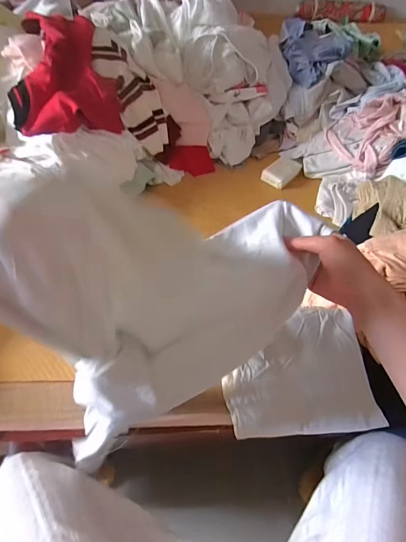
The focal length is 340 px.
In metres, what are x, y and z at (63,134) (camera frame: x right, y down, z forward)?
(-0.284, -0.279, 0.704)

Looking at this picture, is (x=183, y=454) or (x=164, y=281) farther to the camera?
(x=183, y=454)

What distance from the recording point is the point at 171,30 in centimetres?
89.9

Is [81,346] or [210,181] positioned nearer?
[81,346]

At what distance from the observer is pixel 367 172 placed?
2.771ft

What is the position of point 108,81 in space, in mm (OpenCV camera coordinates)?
(-201, -401, 732)

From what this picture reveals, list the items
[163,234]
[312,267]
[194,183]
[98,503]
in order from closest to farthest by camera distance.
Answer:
[163,234] < [312,267] < [98,503] < [194,183]

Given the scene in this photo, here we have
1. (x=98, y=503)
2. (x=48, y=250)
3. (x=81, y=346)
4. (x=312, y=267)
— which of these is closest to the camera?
(x=48, y=250)

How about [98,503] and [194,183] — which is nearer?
[98,503]

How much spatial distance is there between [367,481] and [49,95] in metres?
0.880

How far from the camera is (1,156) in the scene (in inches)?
28.48

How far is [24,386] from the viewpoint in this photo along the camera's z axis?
564 mm

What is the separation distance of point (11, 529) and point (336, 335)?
1.769ft

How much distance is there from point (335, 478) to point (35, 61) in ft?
3.132

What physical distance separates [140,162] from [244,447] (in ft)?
2.531

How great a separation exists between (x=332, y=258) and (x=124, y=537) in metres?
0.455

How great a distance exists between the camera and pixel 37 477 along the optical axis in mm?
492

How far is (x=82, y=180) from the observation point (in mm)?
747

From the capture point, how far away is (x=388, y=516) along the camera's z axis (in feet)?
1.486

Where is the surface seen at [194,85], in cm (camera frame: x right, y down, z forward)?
(-2.3, -48.6, 90.2)

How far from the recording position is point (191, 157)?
901 mm

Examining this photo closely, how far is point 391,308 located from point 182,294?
20.4 centimetres

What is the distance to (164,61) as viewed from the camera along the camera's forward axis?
2.681 feet
